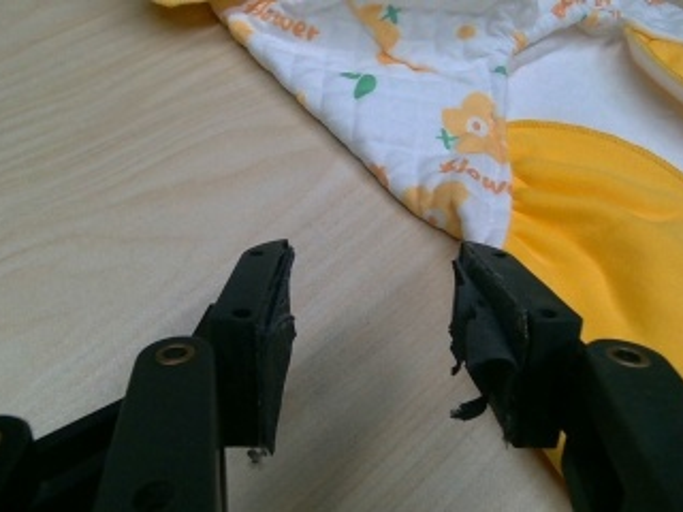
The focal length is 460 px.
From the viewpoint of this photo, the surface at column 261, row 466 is 4.3 inches away.
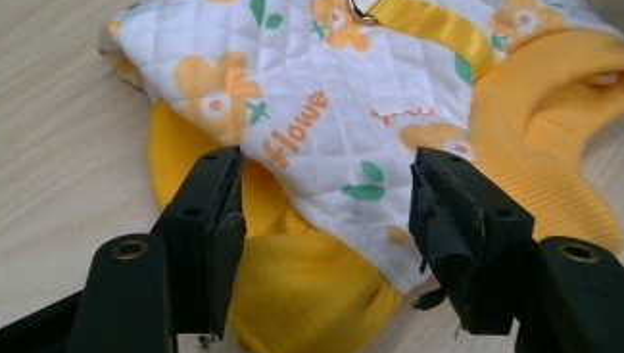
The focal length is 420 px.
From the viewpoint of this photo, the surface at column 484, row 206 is 2.9 inches away.
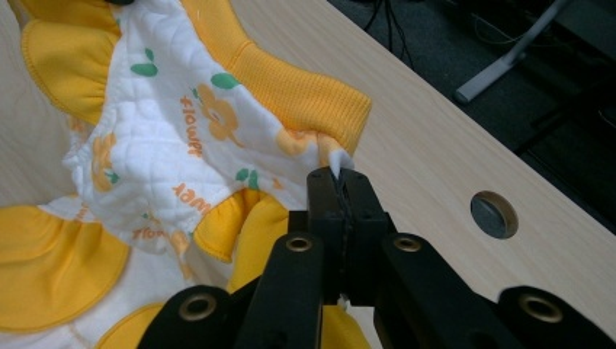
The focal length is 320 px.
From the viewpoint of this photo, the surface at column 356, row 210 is 3.0 inches away.
